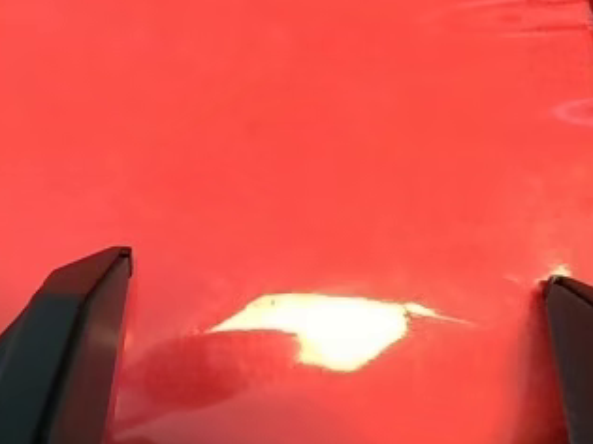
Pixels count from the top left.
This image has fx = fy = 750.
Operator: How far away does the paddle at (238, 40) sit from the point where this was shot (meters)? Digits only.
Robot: 0.155
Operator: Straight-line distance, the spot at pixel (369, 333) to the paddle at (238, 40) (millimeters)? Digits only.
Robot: 68
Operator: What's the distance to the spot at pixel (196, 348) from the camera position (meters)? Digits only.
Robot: 0.125
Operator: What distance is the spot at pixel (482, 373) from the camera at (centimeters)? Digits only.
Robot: 12.3
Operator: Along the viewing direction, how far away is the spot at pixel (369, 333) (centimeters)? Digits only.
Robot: 12.6
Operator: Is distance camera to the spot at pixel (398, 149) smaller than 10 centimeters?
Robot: no
